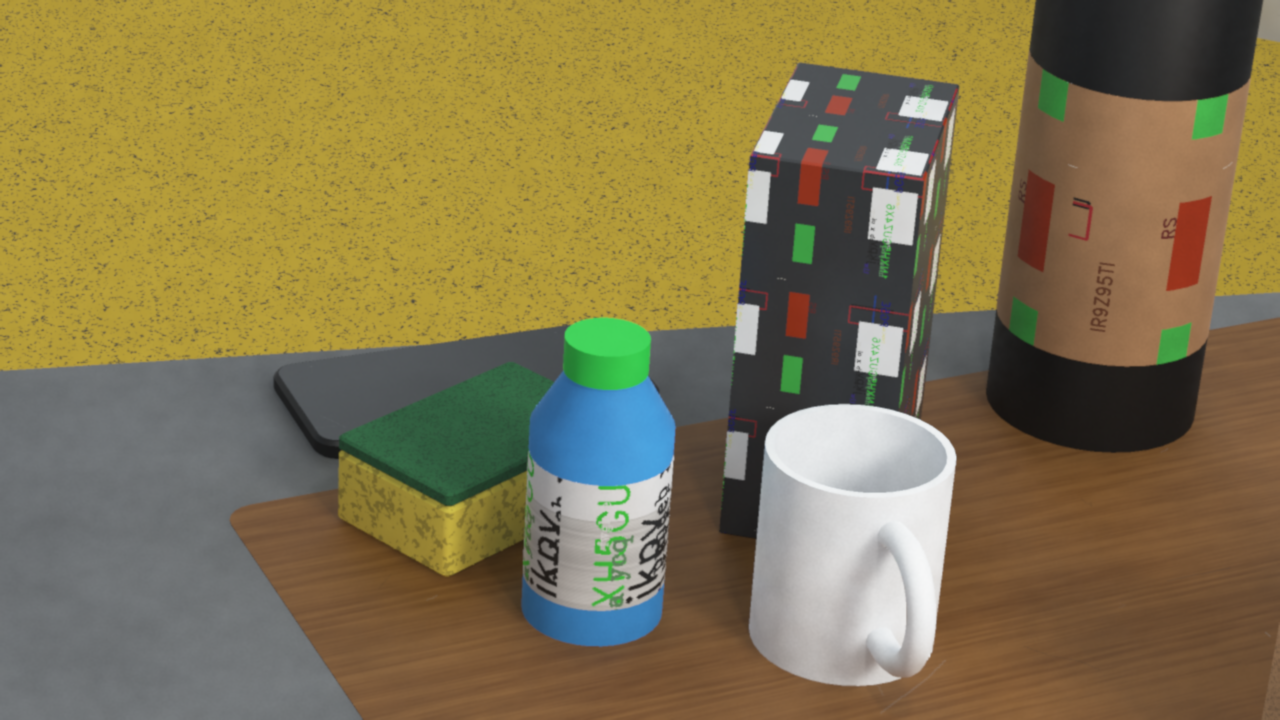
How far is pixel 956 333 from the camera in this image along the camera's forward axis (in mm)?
1279

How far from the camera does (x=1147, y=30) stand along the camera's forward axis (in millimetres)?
1105

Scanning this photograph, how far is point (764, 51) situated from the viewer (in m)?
4.203

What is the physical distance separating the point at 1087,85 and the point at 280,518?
1.157ft

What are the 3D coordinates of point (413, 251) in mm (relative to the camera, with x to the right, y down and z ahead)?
(-276, -132, 3533)

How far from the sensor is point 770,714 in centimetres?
100.5

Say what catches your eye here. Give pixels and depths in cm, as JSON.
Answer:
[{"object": "mug", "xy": [849, 546], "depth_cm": 99.8}, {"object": "sponge", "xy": [445, 470], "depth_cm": 106.9}]

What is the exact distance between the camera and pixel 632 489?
101.0 cm

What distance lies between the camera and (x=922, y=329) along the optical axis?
1.120 metres

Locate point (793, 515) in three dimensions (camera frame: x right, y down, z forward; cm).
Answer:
(5.3, 5.4, 100.3)

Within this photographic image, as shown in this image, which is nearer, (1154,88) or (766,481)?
(766,481)

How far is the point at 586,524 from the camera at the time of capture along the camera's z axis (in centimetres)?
101.4

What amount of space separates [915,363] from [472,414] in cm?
17.1

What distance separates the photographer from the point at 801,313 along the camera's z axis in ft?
3.488

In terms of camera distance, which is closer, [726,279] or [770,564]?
[770,564]

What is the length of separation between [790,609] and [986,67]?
3251mm

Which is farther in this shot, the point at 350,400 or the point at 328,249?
the point at 328,249

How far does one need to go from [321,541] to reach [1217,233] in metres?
0.378
